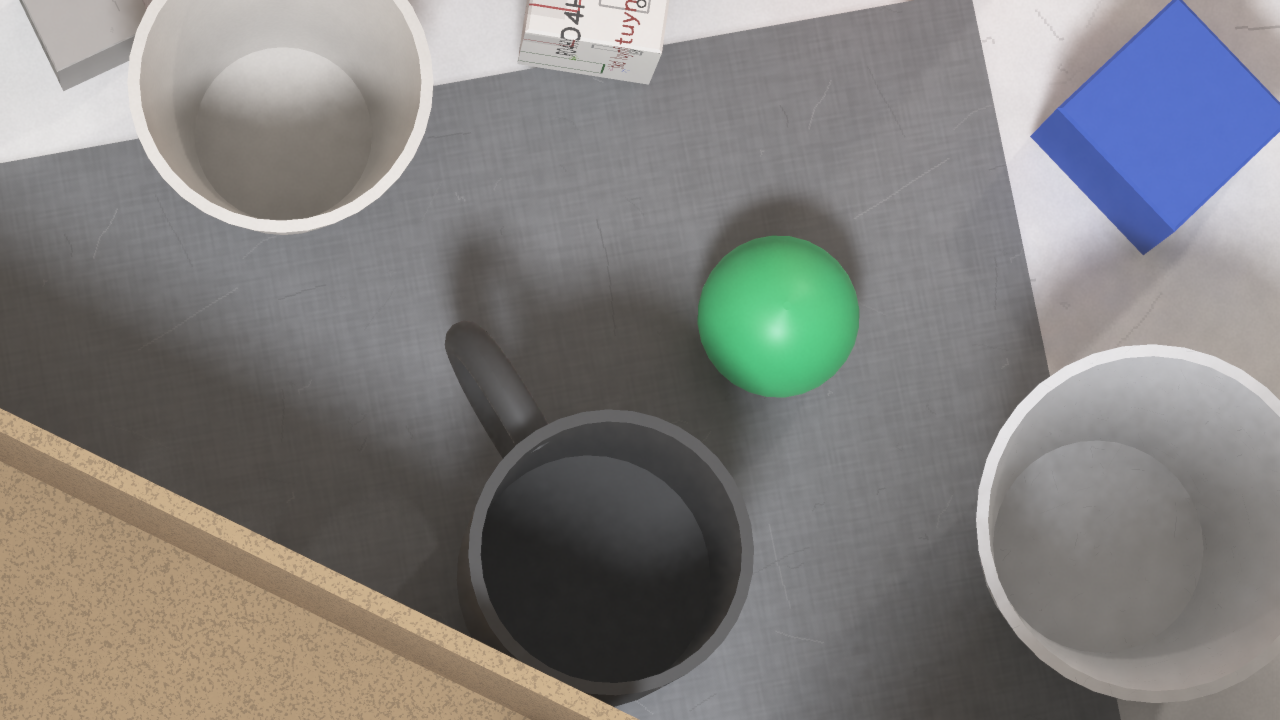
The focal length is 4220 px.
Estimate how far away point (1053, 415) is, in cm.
109.3
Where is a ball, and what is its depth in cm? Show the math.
Position in the image: (778, 316)
Edges: (698, 317), (858, 317)
Size in pixels = 858 - 698 = 160 px
Physical size: about 4.2 cm
Depth = focal length * physical size / size in pixels = 4220 * 4.2 / 160 = 110.8 cm
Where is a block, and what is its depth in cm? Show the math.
Position in the image: (1161, 126)
Edges: (1103, 65), (1220, 187)
Size in pixels = sqrt((1220 - 1103)^2 + (187 - 65)^2) = 169 px
Physical size: about 4.4 cm
Depth = focal length * physical size / size in pixels = 4220 * 4.4 / 169 = 109.9 cm
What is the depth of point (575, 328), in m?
1.135
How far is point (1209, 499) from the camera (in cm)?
112.7
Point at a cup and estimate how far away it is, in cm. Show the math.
Position in the image: (1139, 523)
Edges: (1128, 346), (1128, 699)
Size in pixels = 699 - 346 = 353 px
Physical size: about 8.9 cm
Depth = focal length * physical size / size in pixels = 4220 * 8.9 / 353 = 106.4 cm
